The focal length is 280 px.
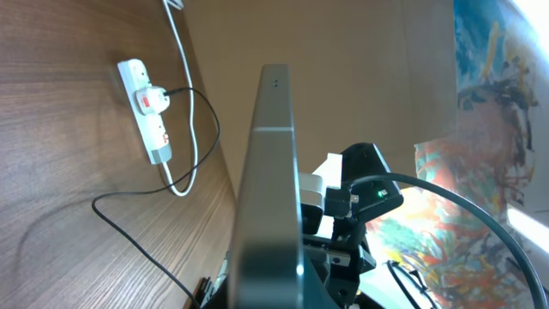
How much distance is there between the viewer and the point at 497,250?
2.900m

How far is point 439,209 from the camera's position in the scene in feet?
9.367

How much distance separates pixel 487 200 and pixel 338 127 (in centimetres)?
263.7

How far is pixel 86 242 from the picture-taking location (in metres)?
0.376

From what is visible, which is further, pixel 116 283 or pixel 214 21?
pixel 214 21

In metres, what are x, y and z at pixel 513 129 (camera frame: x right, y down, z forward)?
(2.122, -0.231, 2.446)

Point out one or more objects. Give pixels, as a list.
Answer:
- slack black cable (153, 262)

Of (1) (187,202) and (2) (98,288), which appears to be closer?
(2) (98,288)

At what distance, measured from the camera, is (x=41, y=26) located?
14.49 inches

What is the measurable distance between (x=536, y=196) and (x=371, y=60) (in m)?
2.848

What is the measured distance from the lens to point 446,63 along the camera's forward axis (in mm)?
826

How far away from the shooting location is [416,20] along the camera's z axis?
79.8 cm

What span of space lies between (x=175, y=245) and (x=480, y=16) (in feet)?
9.350

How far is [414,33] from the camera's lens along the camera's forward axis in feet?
2.650

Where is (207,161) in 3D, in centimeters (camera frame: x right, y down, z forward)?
(-20.4, 2.0, 83.7)

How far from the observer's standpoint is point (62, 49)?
39.2 cm

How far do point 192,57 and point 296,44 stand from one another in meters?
0.324

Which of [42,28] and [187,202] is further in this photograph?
[187,202]
